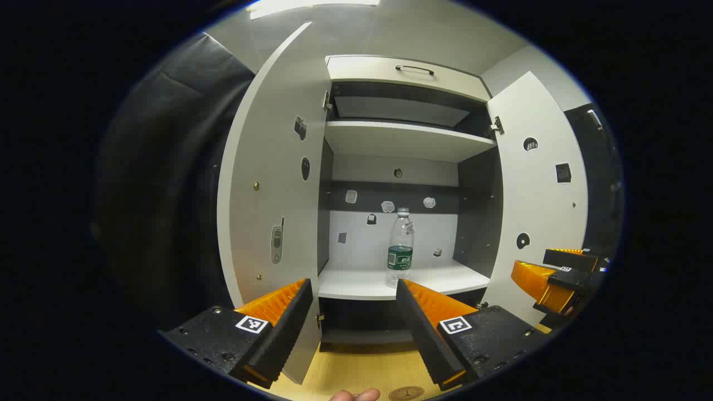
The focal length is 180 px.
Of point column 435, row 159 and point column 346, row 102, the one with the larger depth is point column 435, row 159.
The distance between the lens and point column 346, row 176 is 63 cm.
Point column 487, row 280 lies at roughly 35 cm from the camera.
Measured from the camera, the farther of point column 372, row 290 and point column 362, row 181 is point column 362, row 181.
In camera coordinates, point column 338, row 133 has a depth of 46 cm.
